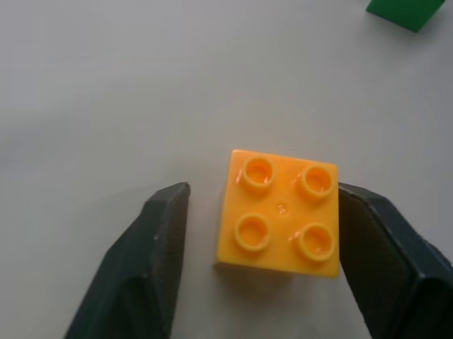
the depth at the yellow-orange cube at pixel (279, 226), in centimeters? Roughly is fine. 8 centimeters.
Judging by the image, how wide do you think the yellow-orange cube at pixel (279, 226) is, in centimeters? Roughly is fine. 3 centimeters.
